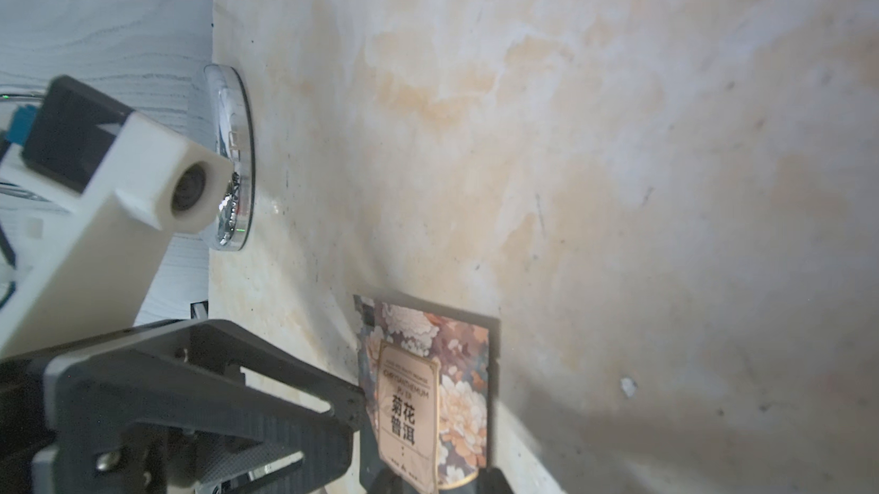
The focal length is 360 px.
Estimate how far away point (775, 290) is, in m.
0.062
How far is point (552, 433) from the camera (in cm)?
9.8
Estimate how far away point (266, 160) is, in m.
0.254
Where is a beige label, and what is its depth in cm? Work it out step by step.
Position in the image: (407, 375)
Opposite edges: (407, 481), (408, 352)
Apparent size = sqrt((408 - 407)^2 + (481 - 352)^2) = 129 px
True size: about 5.3 cm
Distance from the camera = focal length * true size / apparent size = 360 * 5.3 / 129 = 14.8 cm
